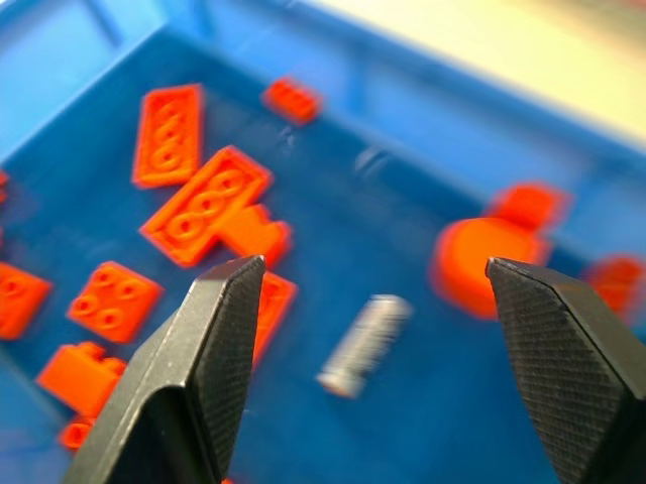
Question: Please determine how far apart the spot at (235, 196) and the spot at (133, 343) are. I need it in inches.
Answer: They're about 3 inches apart.

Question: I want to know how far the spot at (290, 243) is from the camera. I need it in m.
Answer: The spot at (290, 243) sits about 0.19 meters away.

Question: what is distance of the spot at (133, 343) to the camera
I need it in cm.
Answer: It's roughly 18 centimeters from the lens.

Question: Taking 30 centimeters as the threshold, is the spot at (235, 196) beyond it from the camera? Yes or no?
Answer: No

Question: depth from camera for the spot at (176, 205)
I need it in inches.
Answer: I'd estimate 8 inches.

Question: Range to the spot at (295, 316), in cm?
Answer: That's 18 centimeters.

